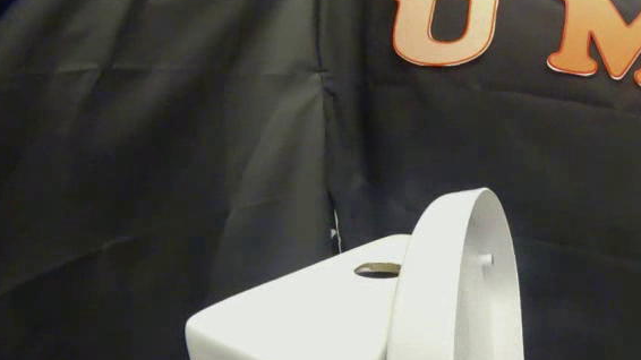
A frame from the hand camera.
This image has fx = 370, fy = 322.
hey which is further back, pixel (232, 68) or pixel (392, 83) -> Pixel (392, 83).
Figure out whether pixel (449, 32) or pixel (374, 153) is nearer the camera. -> Pixel (449, 32).
Pixel (266, 256) or pixel (595, 140), which one's closer? -> Pixel (595, 140).
What's the camera depth reading for pixel (403, 129) in metres? -> Roughly 1.088 meters.
Estimate the true distance between pixel (374, 153) and pixel (403, 129). Give it in metres. -> Roughly 0.134 meters.
